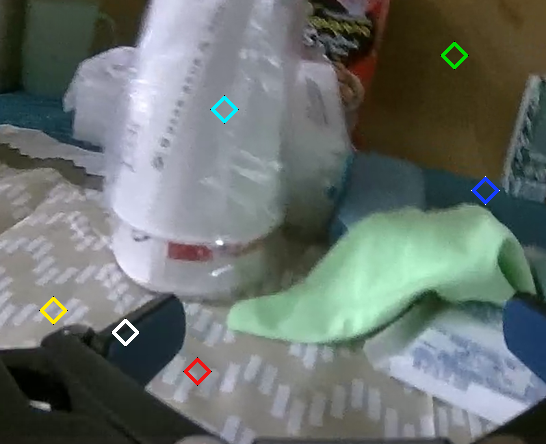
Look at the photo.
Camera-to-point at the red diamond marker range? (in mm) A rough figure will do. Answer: Somewhere near 187 millimetres.
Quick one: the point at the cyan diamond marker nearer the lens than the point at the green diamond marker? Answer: yes
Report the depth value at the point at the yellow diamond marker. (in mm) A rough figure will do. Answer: About 198 millimetres.
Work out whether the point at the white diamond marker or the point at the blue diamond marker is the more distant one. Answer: The point at the blue diamond marker, I'd say.
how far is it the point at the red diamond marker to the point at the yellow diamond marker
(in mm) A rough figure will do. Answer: About 67 millimetres apart.
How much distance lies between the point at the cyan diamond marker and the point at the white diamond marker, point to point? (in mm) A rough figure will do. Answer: About 114 millimetres.
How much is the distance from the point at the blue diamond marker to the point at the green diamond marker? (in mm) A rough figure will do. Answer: approx 147 millimetres
